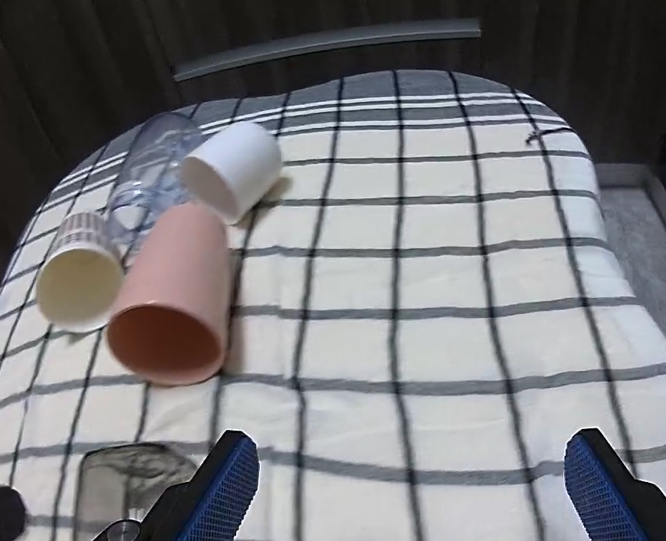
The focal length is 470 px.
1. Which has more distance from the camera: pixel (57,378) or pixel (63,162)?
pixel (63,162)
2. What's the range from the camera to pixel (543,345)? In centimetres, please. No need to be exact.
25 cm
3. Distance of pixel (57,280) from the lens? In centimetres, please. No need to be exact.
31 cm
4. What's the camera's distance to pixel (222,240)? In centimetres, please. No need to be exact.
32 cm
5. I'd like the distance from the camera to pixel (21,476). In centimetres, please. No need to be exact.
26 cm
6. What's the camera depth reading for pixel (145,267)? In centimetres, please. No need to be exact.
27 cm
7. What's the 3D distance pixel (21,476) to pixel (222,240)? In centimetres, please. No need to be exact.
23 cm
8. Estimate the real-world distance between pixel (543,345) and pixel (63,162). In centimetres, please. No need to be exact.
116 cm
